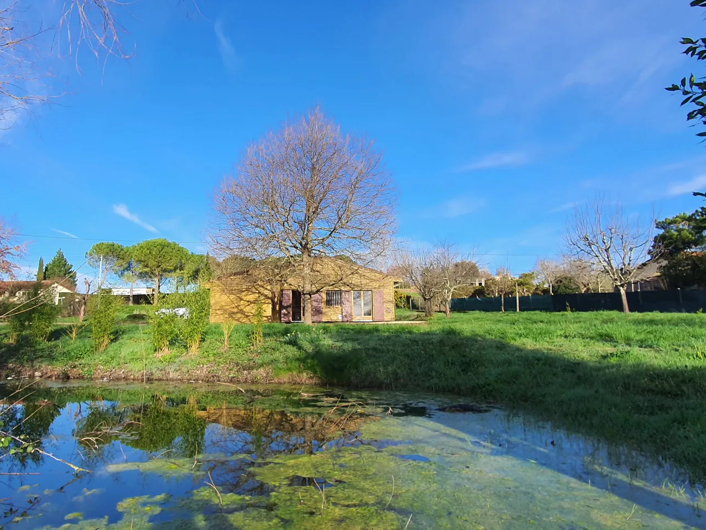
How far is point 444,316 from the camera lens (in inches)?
1103

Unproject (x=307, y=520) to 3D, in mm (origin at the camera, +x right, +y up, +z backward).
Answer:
(-373, -2003, -3886)

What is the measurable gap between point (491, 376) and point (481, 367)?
706mm

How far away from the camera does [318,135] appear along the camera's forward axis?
20149 millimetres

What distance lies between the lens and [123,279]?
26336mm

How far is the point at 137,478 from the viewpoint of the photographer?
491 cm

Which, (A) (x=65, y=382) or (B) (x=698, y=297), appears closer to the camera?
(A) (x=65, y=382)

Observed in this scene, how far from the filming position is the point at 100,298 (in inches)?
595

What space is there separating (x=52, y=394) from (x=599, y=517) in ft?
36.0

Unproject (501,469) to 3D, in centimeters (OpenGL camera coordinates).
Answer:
(150, -210, -524)

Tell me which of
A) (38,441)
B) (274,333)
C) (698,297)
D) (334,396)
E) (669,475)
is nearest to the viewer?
(669,475)

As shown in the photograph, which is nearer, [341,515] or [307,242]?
[341,515]

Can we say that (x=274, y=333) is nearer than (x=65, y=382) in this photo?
No

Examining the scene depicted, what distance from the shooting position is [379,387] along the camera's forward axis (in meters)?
11.0

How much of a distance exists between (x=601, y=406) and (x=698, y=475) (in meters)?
2.50

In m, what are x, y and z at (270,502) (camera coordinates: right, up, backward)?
(-0.73, -2.05, -4.26)

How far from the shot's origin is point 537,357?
418 inches

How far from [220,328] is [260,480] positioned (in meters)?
14.4

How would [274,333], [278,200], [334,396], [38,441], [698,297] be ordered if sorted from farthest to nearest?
1. [698,297]
2. [278,200]
3. [274,333]
4. [334,396]
5. [38,441]

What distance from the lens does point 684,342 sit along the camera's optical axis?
11122 millimetres

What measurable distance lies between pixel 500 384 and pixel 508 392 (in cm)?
41

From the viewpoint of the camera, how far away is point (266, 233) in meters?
20.1

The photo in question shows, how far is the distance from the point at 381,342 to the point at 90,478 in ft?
31.0
